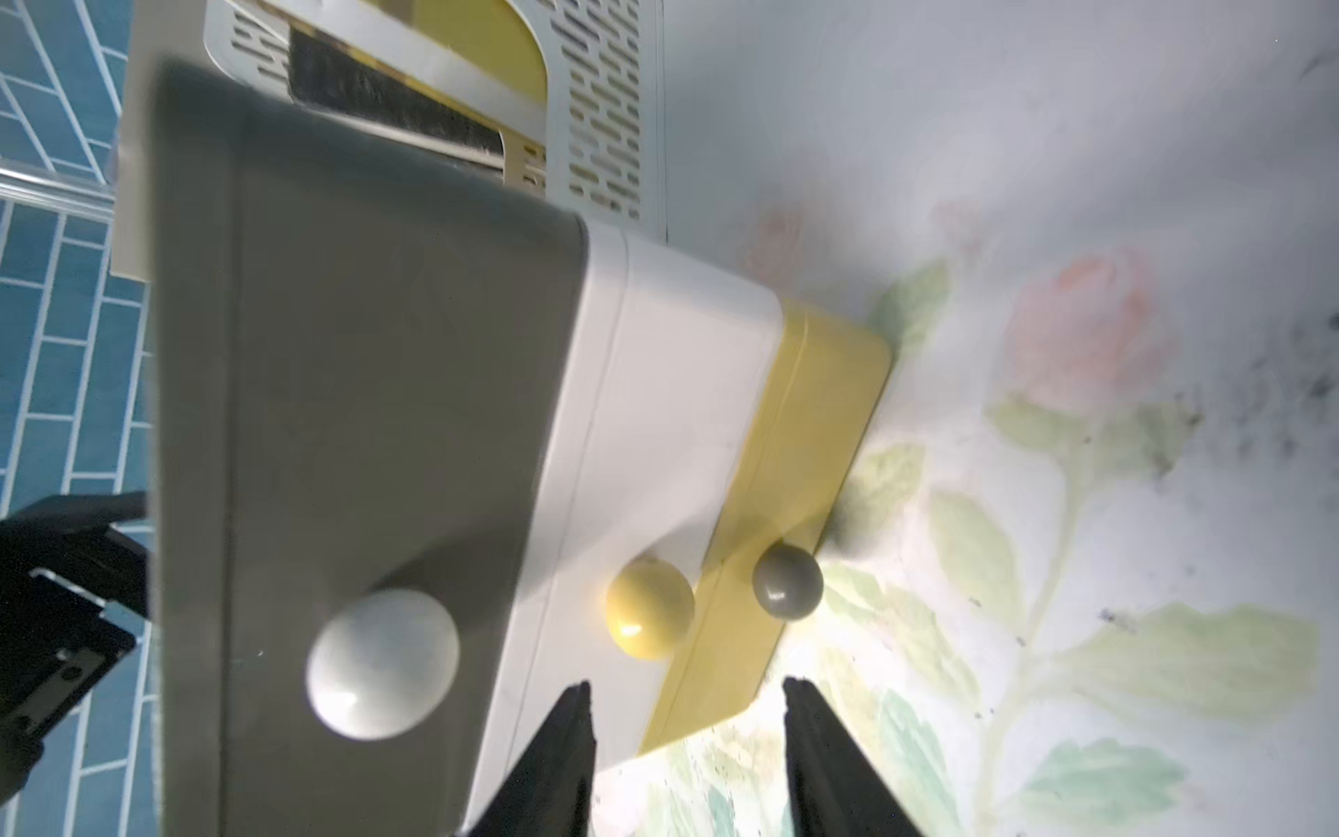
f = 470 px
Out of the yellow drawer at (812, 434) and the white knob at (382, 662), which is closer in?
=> white knob
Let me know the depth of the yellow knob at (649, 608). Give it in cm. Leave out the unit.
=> 14.5
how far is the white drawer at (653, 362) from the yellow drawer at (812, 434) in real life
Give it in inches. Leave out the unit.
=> 3.3
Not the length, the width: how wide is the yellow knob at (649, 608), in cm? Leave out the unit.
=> 2.8
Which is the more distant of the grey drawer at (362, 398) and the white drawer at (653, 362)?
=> white drawer
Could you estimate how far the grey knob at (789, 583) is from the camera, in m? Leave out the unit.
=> 0.188
